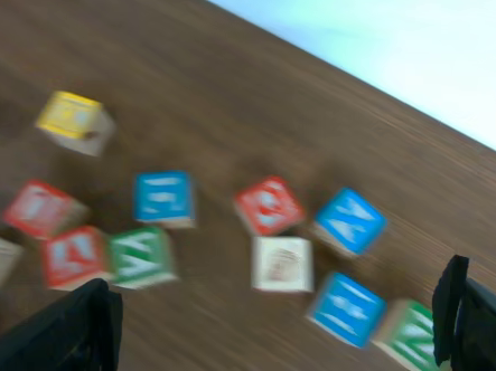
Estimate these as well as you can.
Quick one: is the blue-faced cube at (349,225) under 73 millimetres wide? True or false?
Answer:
true
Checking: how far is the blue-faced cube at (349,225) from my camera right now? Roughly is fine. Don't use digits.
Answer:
two hundred twenty-one millimetres
